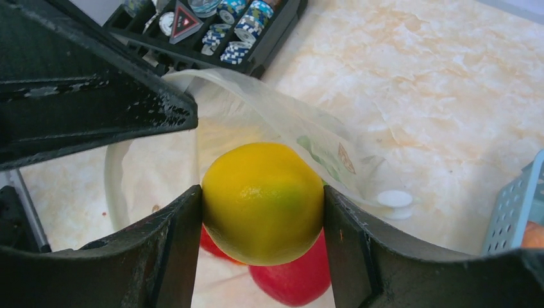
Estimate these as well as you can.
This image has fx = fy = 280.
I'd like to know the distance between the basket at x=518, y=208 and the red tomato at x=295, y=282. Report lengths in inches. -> 7.7 in
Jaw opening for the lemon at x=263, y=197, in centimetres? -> 5.6 cm
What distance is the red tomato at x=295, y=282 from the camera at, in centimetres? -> 21.7 cm
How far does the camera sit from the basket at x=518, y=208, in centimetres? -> 22.8 cm
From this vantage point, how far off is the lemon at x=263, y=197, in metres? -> 0.118 m
